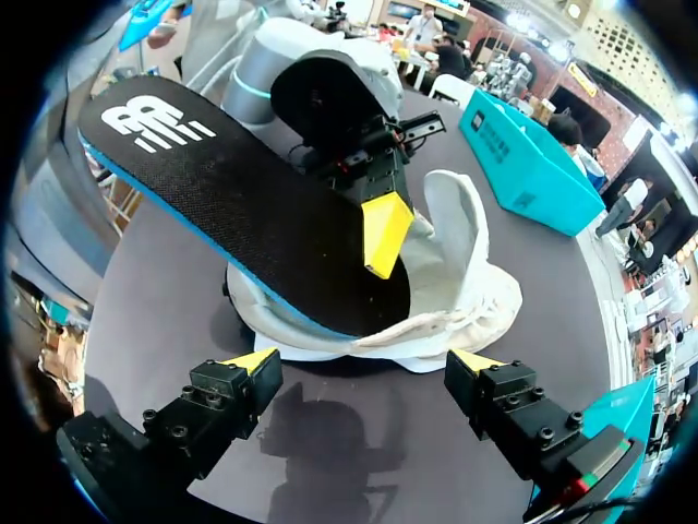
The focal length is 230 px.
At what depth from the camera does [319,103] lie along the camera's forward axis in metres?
0.126

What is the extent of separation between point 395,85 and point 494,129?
34.9 centimetres

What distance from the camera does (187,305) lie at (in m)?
0.192

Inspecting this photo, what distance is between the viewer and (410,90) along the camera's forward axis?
69.16 inches

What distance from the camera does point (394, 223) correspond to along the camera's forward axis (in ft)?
0.381

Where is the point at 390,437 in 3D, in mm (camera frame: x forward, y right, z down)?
(173, 25, 159)

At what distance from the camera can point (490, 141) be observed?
15.86 inches

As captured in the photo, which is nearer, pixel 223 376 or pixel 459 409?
pixel 223 376

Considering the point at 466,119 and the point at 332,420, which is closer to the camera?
the point at 332,420

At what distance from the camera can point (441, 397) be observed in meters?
0.200

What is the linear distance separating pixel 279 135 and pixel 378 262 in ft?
1.260

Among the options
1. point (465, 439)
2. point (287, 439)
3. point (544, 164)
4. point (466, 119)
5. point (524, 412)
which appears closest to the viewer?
point (524, 412)

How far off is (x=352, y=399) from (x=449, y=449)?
12.1cm

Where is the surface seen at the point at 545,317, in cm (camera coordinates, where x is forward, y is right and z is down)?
(27.6, 28.9, 7.7)

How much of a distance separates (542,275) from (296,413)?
42.0 cm

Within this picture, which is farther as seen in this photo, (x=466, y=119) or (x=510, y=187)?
(x=466, y=119)

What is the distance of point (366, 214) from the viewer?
11.8 cm

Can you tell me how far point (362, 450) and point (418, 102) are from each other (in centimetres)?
84.9

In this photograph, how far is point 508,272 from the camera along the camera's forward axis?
300mm

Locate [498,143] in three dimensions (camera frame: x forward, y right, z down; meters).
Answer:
(0.372, 0.284, -0.263)

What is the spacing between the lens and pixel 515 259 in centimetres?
31.8

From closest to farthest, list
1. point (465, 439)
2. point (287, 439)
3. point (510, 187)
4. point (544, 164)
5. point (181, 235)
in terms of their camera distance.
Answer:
point (287, 439)
point (465, 439)
point (181, 235)
point (544, 164)
point (510, 187)

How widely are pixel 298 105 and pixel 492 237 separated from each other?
0.330 metres
